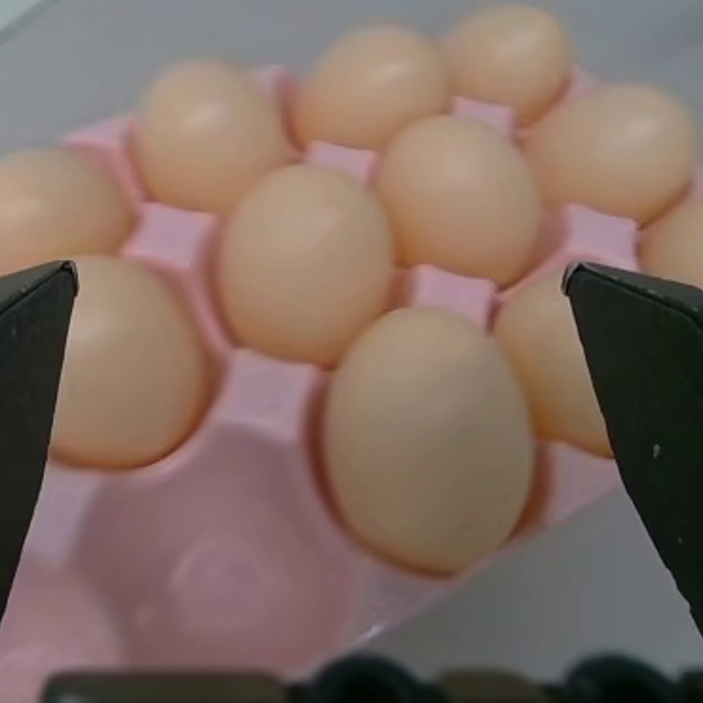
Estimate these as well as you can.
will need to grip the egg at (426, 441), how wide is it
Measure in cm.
3.9 centimetres

